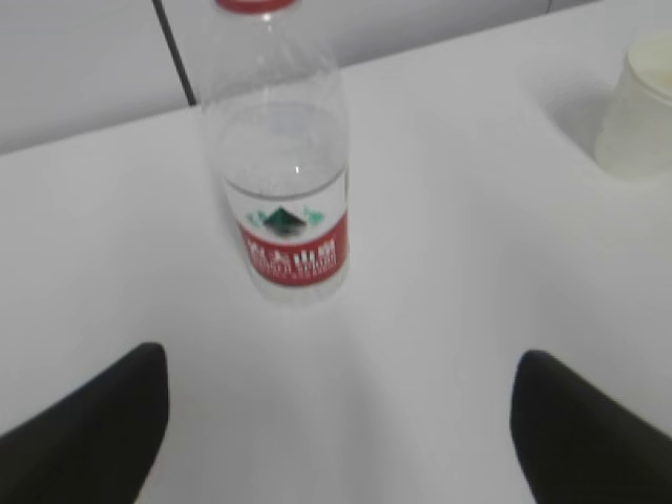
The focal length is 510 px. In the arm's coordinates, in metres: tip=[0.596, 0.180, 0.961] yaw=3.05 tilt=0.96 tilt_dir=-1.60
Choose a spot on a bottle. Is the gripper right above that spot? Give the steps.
Bottle: at (271, 93)
Spot straight below the gripper: (371, 498)
Offset right in the picture ≈ -0.031 m
Offset up in the picture ≈ 0.124 m
Picture right, in the arm's axes = (cos(yaw), sin(yaw)) = (cos(3.05), sin(3.05)) = (-0.996, 0.091)
Picture up, in the arm's axes = (-sin(yaw), cos(yaw)) = (-0.091, -0.996)
Move = offset right * picture right + offset up * picture up = -0.031 * (-0.996, 0.091) + 0.124 * (-0.091, -0.996) = (0.020, -0.126) m
New position = tip + move = (0.596, 0.180) + (0.020, -0.126) = (0.616, 0.054) m
Distance to move = sqrt(0.020^2 + (-0.126)^2) = 0.128 m
Lined up (within 0.02 m)? 0.128 >= 0.02, so no
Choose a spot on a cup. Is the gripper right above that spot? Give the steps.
Cup: at (633, 146)
Spot straight below the gripper: (371, 498)
Offset right in the picture ≈ 0.189 m
Offset up in the picture ≈ 0.216 m
Picture right, in the arm's axes = (cos(yaw), sin(yaw)) = (cos(3.05), sin(3.05)) = (-0.996, 0.091)
Picture up, in the arm's axes = (-sin(yaw), cos(yaw)) = (-0.091, -0.996)
Move = offset right * picture right + offset up * picture up = 0.189 * (-0.996, 0.091) + 0.216 * (-0.091, -0.996) = (-0.208, -0.198) m
New position = tip + move = (0.596, 0.180) + (-0.208, -0.198) = (0.388, -0.018) m
Distance to move = sqrt((-0.208)^2 + (-0.198)^2) = 0.287 m
Lined up (within 0.02 m)? 0.287 >= 0.02, so no
